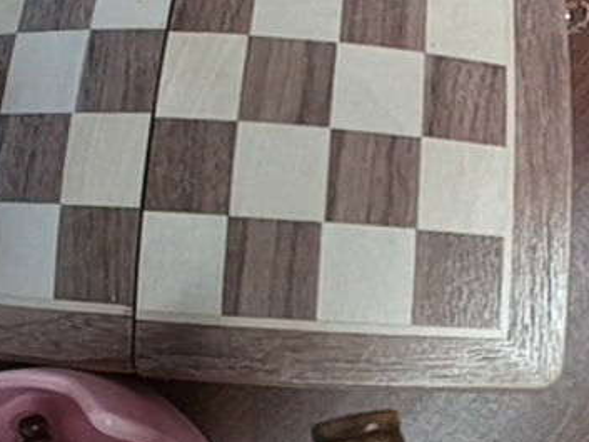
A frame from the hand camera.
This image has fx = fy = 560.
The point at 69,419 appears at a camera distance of 0.180 meters.
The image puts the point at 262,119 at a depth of 0.179 meters.
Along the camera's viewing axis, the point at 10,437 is 0.180 meters out.
